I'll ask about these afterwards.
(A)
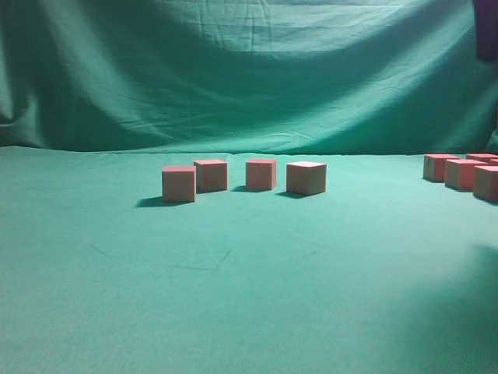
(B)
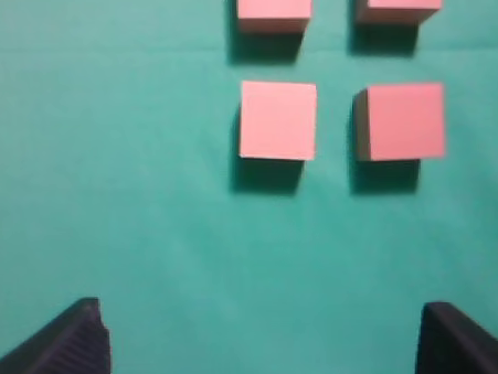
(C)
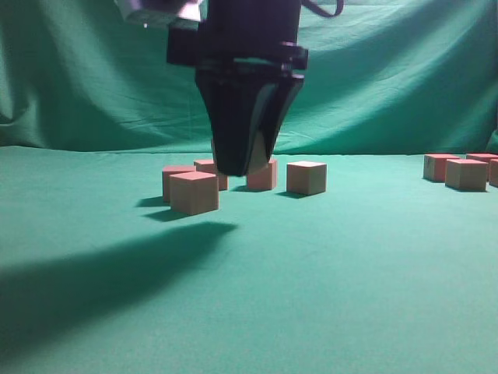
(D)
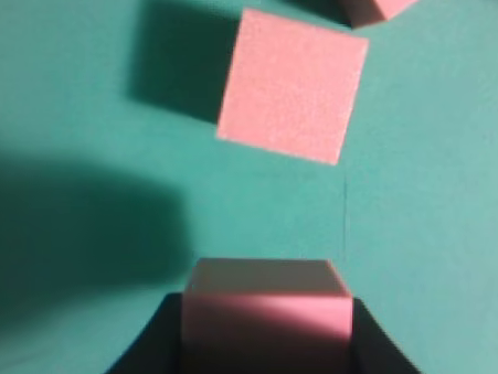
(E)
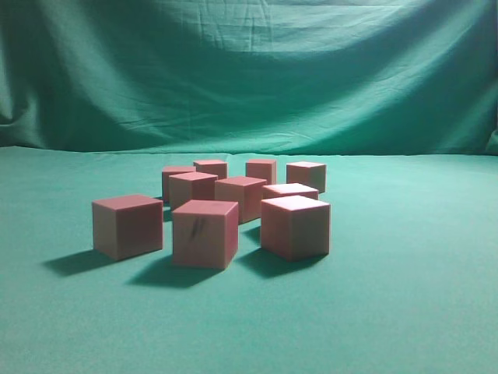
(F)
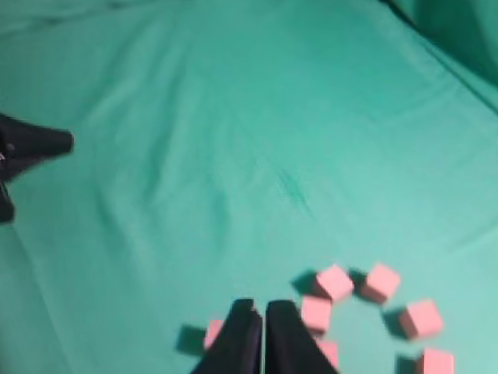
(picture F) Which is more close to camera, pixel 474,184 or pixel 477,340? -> Pixel 477,340.
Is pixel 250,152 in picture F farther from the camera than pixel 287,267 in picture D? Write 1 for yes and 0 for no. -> 1
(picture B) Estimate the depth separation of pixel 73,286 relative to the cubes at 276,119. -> About 3.8 centimeters.
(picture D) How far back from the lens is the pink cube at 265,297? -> About 9.4 centimeters.
